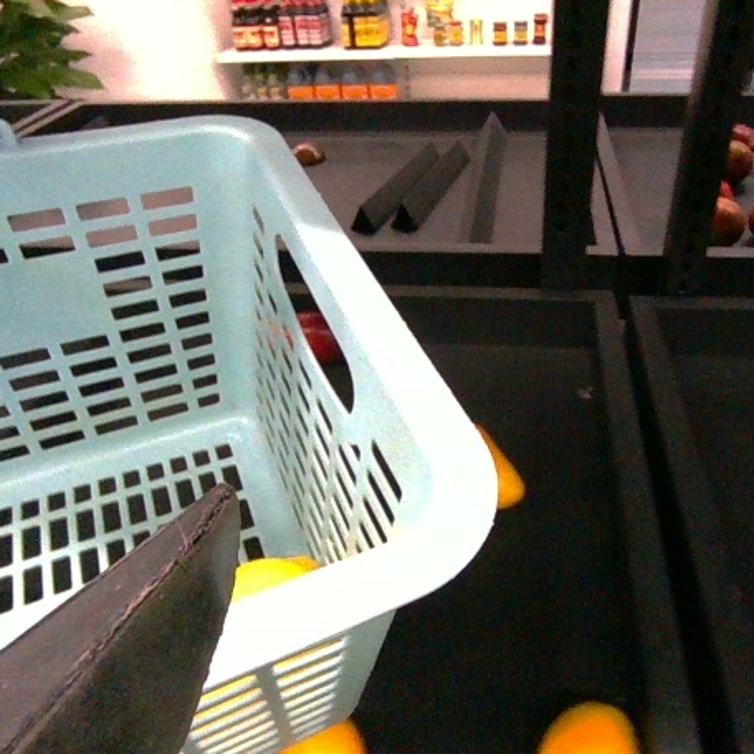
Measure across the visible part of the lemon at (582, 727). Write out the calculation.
Actual size ~ 5.1 cm
Opposite edges: (549, 727), (632, 727)
Size in the image = 632 - 549 = 83 px
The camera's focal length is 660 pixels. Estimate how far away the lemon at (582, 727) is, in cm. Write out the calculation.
Depth = focal length * actual size / size in the image = 660 * 5.1 / 83 = 40.6 cm
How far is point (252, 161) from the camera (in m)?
0.323
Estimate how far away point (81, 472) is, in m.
0.397
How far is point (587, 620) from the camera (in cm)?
49.6
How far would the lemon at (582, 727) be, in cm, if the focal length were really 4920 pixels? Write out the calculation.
Depth = focal length * actual size / size in the image = 4920 * 5.1 / 83 = 302.3 cm
